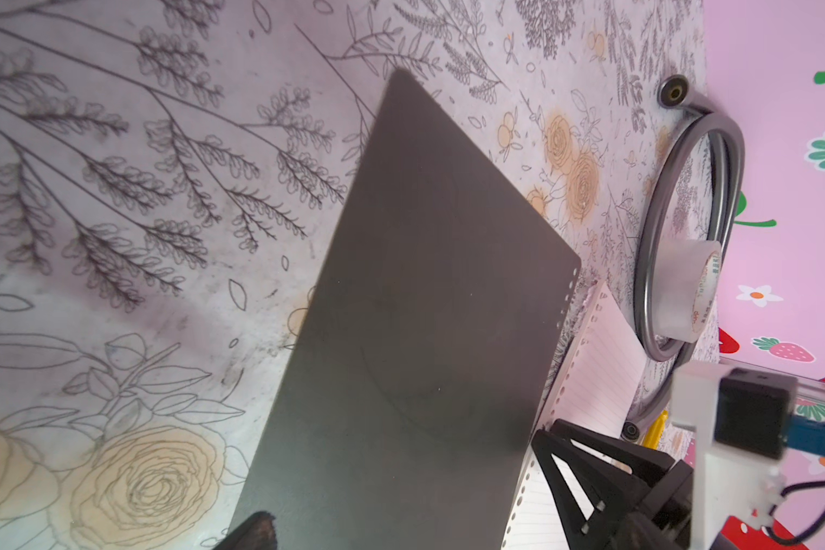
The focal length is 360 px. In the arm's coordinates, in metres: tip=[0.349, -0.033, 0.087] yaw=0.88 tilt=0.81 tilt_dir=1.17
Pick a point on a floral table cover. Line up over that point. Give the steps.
Floral table cover: pixel (117, 219)
Where the gripper would land: (325, 418)
Offset right in the picture: about -0.049 m
Offset up in the picture: about 0.074 m
Picture right, in the arm's axes = (cos(yaw), sin(yaw)) = (cos(0.88), sin(0.88)) = (0.637, 0.771)
Picture up, in the arm's axes = (-sin(yaw), cos(yaw)) = (-0.771, 0.637)
Move = offset right * picture right + offset up * picture up = -0.049 * (0.637, 0.771) + 0.074 * (-0.771, 0.637) = (-0.088, 0.009) m
Target = tip + move = (0.349, -0.033) + (-0.088, 0.009) = (0.261, -0.024) m
Distance to move = sqrt((-0.088)^2 + 0.009^2) = 0.088 m
Lined up to begin with (within 0.02 m)? 0.088 >= 0.02, so no
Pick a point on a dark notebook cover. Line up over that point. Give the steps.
Dark notebook cover: pixel (415, 343)
Where the gripper would land: (325, 418)
Offset right in the picture: about 0.047 m
Offset up in the picture: about 0.019 m
Picture right, in the arm's axes = (cos(yaw), sin(yaw)) = (cos(0.88), sin(0.88)) = (0.637, 0.771)
Picture up, in the arm's axes = (-sin(yaw), cos(yaw)) = (-0.771, 0.637)
Move = offset right * picture right + offset up * picture up = 0.047 * (0.637, 0.771) + 0.019 * (-0.771, 0.637) = (0.015, 0.048) m
Target = tip + move = (0.349, -0.033) + (0.015, 0.048) = (0.364, 0.015) m
Distance to move = sqrt(0.015^2 + 0.048^2) = 0.050 m
Lined up to begin with (within 0.02 m)? 0.050 >= 0.02, so no
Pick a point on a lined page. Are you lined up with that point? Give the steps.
Lined page: pixel (608, 365)
Where the gripper would land: (325, 418)
Offset right in the picture: about 0.266 m
Offset up in the picture: about -0.052 m, after correcting for the viewing angle (in raw pixels, the point is above the landing spot)
Picture right, in the arm's axes = (cos(yaw), sin(yaw)) = (cos(0.88), sin(0.88)) = (0.637, 0.771)
Picture up, in the arm's axes = (-sin(yaw), cos(yaw)) = (-0.771, 0.637)
Move = offset right * picture right + offset up * picture up = 0.266 * (0.637, 0.771) + (-0.052) * (-0.771, 0.637) = (0.210, 0.172) m
Target = tip + move = (0.349, -0.033) + (0.210, 0.172) = (0.559, 0.139) m
Distance to move = sqrt(0.210^2 + 0.172^2) = 0.271 m
Lined up (within 0.02 m)? 0.271 >= 0.02, so no
